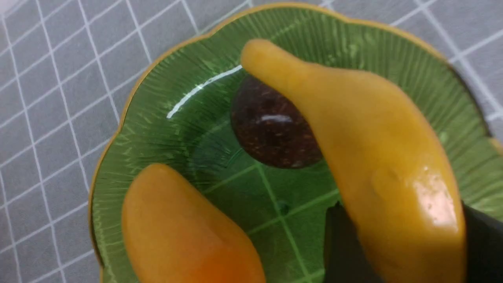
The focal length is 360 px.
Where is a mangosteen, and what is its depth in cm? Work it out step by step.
Pixel: (271, 129)
Edges: (233, 99), (314, 163)
Span in the image = √((314 - 233)² + (163 - 99)²) = 103 px
Actual span ≈ 6.4 cm
Distance from the camera = focal length × actual span / span in the image = 360 × 6.4 / 103 = 22.4 cm
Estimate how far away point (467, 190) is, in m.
0.184
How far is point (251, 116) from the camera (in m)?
0.208
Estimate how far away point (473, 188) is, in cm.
18.1
